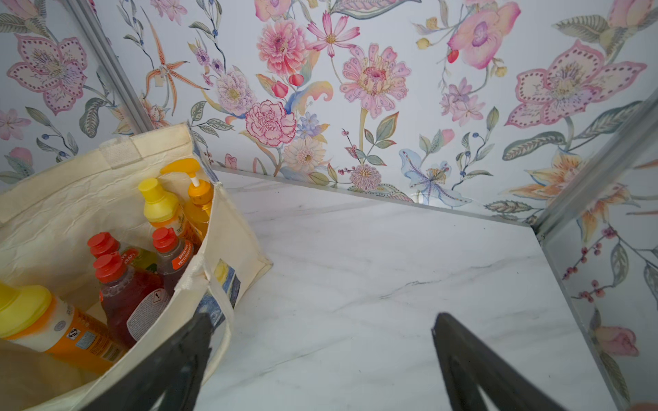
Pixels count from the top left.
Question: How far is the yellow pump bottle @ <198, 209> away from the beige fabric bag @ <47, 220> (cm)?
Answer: Best guess: 17.4 centimeters.

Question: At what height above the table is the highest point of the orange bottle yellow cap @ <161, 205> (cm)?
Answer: It reaches 24.0 centimeters.

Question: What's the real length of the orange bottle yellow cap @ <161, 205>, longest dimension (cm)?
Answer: My estimate is 6.5 centimeters.

